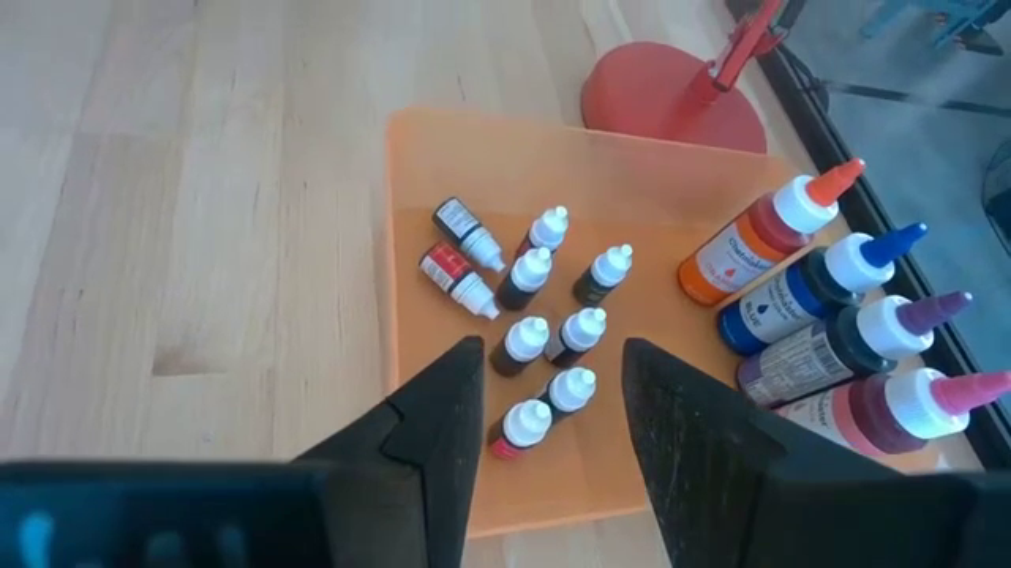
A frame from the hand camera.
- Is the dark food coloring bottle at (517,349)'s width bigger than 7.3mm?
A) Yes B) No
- A
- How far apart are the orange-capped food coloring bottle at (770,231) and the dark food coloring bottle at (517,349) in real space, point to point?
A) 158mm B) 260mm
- A
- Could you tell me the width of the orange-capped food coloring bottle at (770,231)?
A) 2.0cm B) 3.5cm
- B
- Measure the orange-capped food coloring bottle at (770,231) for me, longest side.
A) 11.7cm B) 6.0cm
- A
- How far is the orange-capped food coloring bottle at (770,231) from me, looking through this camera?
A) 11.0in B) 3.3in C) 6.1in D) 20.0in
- A
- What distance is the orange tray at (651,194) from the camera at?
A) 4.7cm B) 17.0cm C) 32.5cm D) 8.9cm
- C
